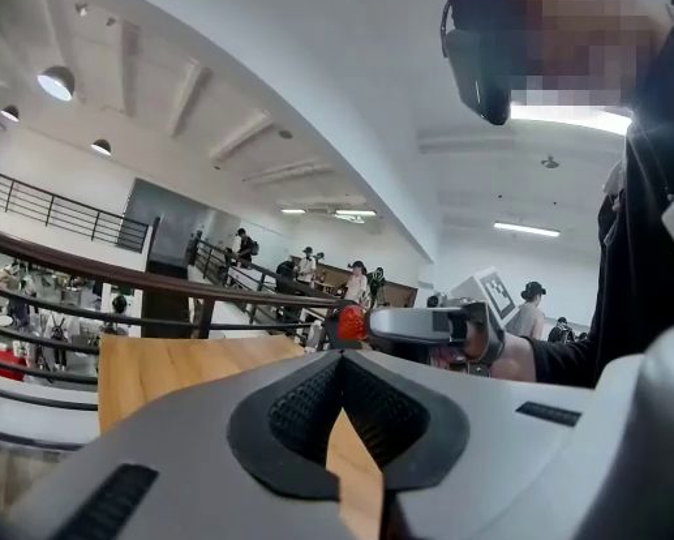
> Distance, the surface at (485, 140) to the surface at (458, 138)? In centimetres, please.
It's about 32.2 centimetres.
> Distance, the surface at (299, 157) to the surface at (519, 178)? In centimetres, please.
It's about 362.1 centimetres.
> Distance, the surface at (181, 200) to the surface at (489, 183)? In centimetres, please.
It's about 637.4 centimetres.
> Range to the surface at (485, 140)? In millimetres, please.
That's 1637 millimetres.
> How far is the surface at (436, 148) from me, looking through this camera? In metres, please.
Roughly 2.036 metres.
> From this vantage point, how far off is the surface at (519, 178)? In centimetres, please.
Looks like 187.3 centimetres.
